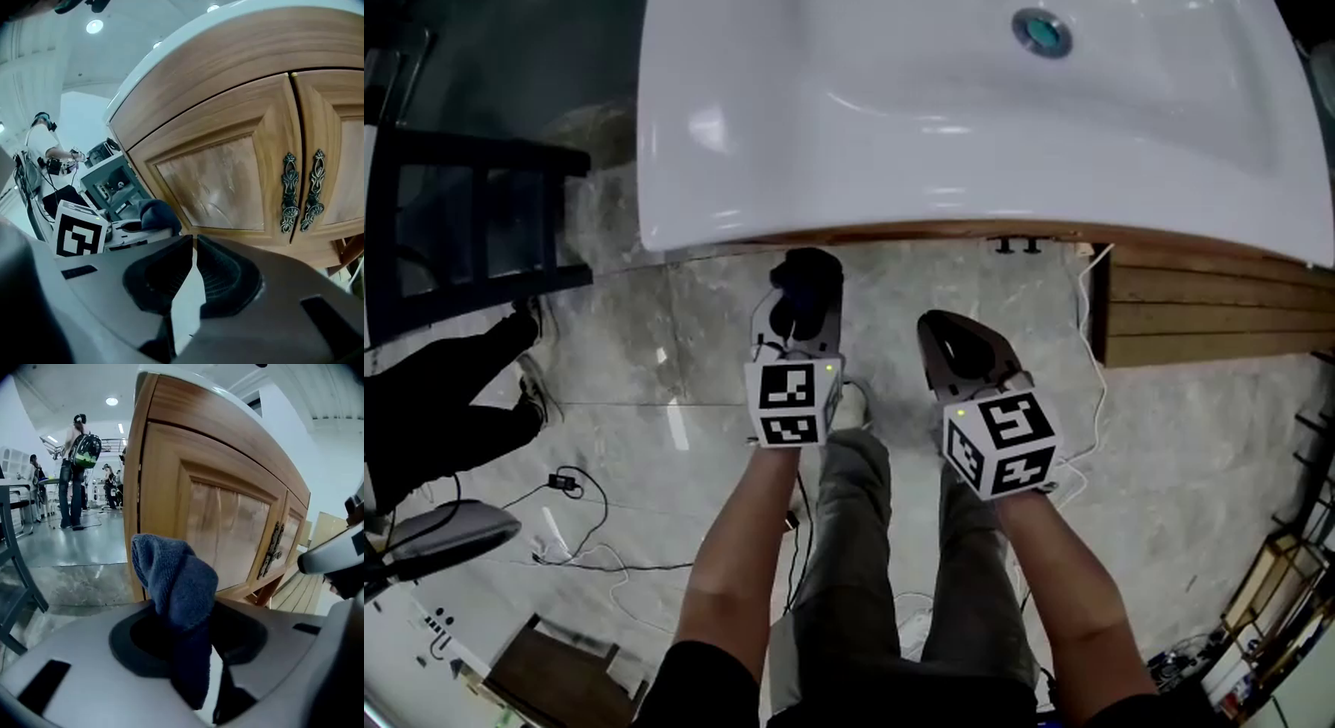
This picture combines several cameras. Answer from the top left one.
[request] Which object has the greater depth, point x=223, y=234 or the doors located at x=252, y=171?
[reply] point x=223, y=234
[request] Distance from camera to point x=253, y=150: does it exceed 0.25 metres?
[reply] no
